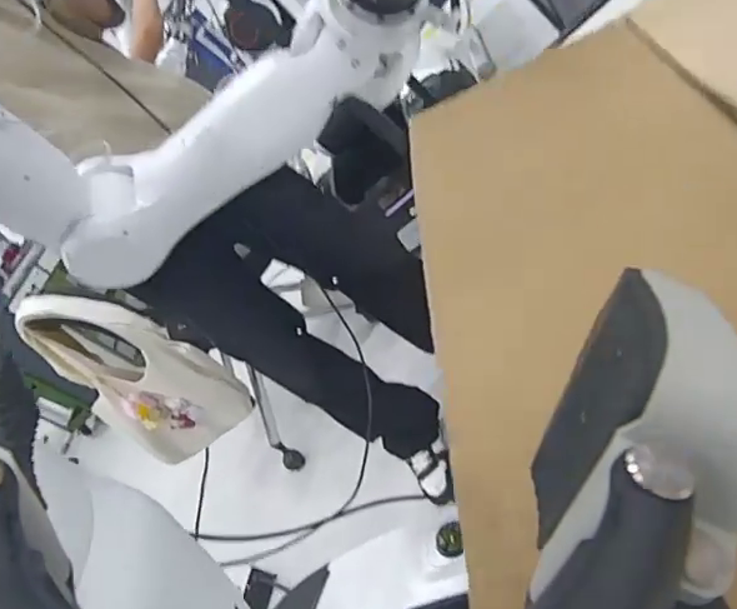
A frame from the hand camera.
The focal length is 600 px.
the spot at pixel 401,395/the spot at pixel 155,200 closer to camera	the spot at pixel 155,200
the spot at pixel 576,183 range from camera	229 millimeters
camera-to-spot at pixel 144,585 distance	386 millimeters
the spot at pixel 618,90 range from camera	254 millimeters
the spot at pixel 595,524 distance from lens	76 millimeters
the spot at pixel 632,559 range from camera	71 millimeters
